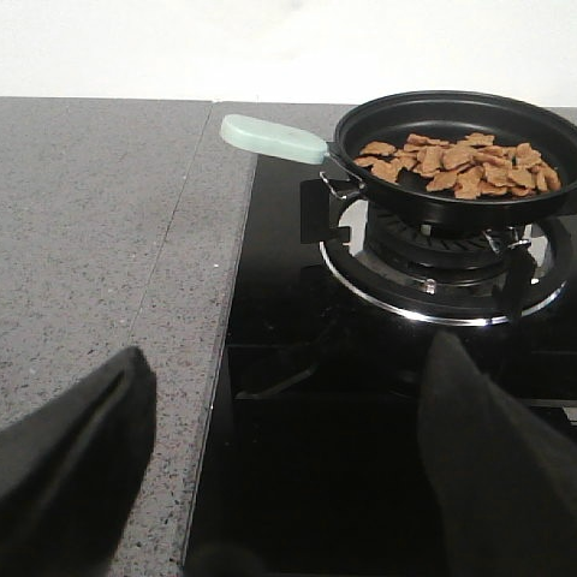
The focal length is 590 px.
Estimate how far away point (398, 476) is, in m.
0.291
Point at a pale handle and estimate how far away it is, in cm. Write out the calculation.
Location: (248, 132)
Endpoints: (222, 127), (327, 153)
Span in the image = √((327 - 222)² + (153 - 127)²) = 108 px
Actual span ≈ 6.2 cm
Depth = focal length · actual span / span in the image = 590 · 6.2 / 108 = 33.9 cm
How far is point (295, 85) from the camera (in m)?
0.654
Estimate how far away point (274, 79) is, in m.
0.650
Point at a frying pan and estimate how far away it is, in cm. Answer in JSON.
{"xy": [446, 114], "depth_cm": 45.6}
